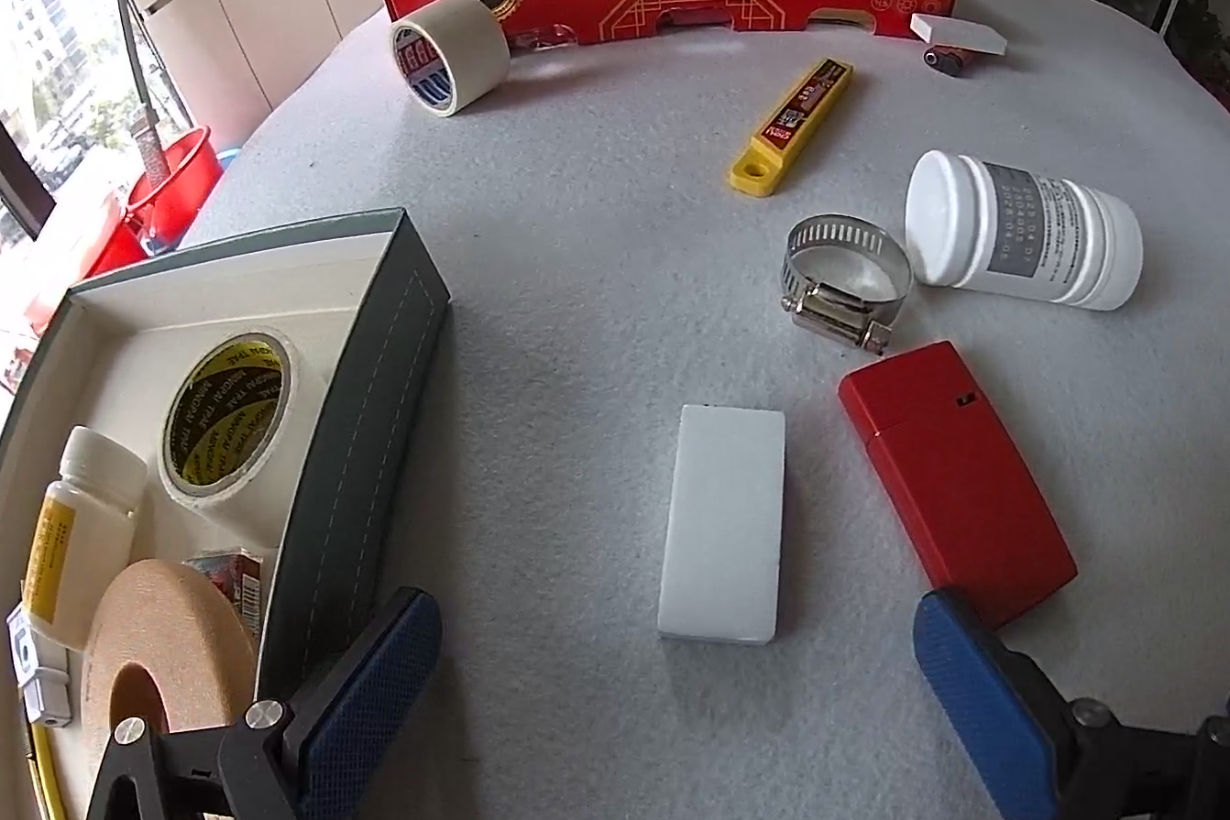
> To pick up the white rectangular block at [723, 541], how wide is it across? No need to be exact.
2 centimeters.
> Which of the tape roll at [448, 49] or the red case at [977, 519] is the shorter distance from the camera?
The red case.
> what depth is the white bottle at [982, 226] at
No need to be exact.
12 centimeters.
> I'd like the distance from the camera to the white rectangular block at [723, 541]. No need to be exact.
11 centimeters.
